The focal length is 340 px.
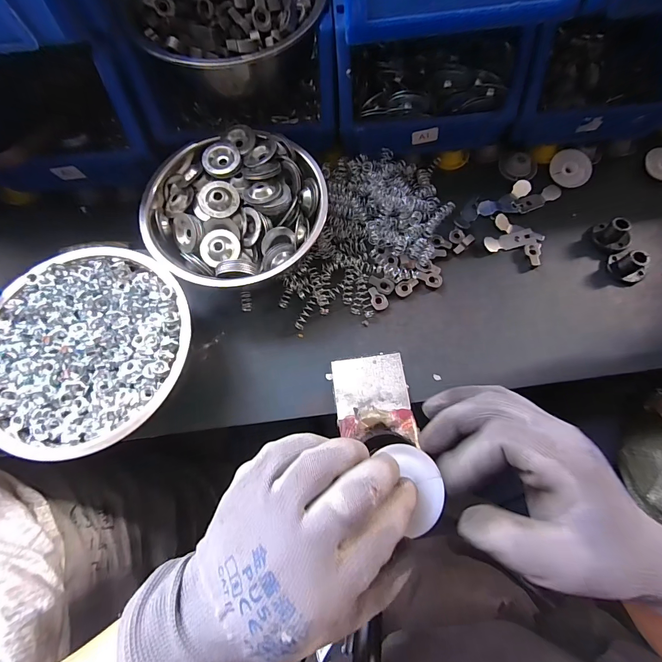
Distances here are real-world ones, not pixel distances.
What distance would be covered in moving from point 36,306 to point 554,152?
1.972 ft

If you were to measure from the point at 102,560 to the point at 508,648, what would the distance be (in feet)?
1.577

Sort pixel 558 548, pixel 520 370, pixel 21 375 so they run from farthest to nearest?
1. pixel 520 370
2. pixel 21 375
3. pixel 558 548

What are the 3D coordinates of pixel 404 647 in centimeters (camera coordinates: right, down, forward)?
(6.3, 26.4, 29.7)

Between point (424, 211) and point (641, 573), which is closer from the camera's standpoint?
point (641, 573)

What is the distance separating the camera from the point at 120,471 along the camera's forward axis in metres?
0.551

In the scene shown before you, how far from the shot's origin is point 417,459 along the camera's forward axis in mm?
213

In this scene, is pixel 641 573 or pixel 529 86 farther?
pixel 529 86

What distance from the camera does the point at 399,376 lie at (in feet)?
1.184

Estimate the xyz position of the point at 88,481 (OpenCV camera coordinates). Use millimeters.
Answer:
(-332, 206, 507)

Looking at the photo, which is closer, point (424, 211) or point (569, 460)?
point (569, 460)

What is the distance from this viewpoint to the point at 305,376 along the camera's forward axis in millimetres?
377

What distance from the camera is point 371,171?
0.400 meters

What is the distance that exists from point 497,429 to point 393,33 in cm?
33.0

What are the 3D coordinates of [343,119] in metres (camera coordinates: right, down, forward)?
(0.015, -0.233, 0.367)

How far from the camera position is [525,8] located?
0.872ft

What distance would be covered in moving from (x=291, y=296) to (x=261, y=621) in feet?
0.953

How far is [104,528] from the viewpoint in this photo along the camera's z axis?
492 mm

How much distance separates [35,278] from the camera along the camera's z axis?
1.103 ft

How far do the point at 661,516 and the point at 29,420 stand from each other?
2.253 ft

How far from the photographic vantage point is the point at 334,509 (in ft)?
0.518

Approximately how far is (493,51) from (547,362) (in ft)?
1.081

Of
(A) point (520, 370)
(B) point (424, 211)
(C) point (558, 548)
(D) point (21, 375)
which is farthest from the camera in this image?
(B) point (424, 211)
